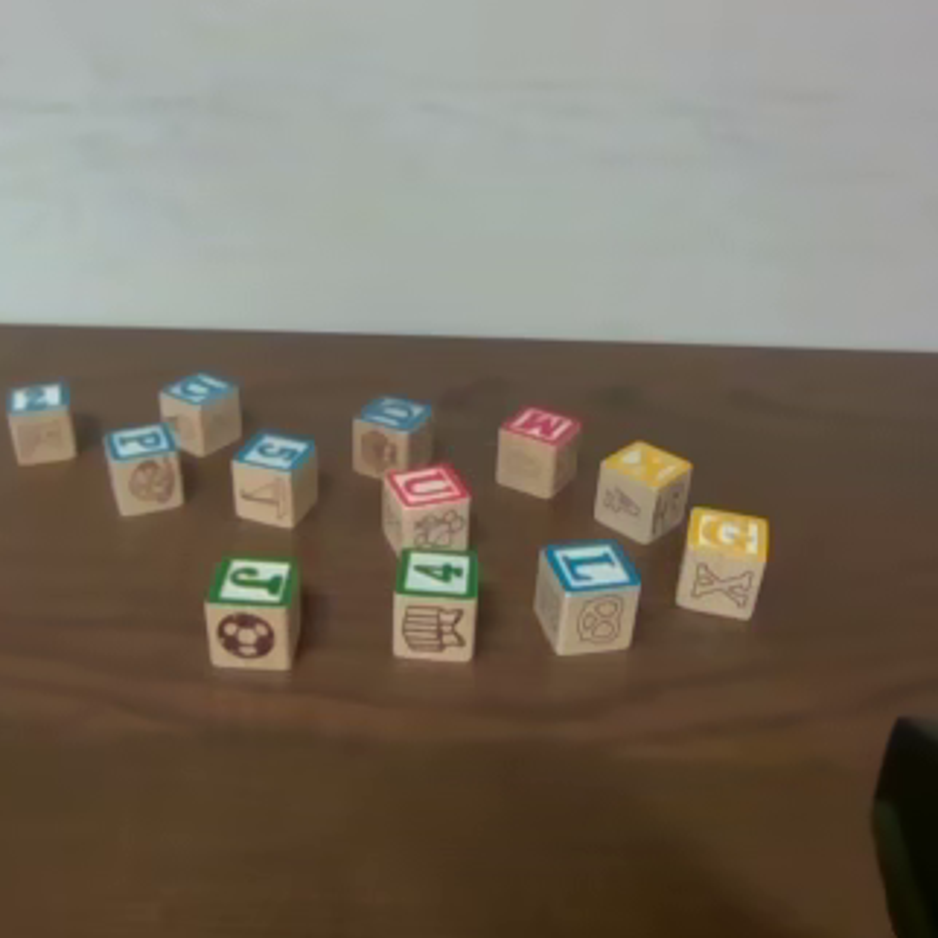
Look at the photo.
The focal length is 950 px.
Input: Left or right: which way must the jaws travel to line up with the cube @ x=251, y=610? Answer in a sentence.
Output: It's left for the cube @ x=251, y=610.
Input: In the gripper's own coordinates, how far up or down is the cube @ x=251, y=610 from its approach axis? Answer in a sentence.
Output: Move the gripper 113 mm down.
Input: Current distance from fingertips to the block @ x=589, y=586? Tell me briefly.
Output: Around 264 mm to the block @ x=589, y=586.
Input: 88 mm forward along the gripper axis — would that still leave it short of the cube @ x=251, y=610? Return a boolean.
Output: True
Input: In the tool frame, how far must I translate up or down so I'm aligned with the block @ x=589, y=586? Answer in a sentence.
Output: It's 110 mm down.
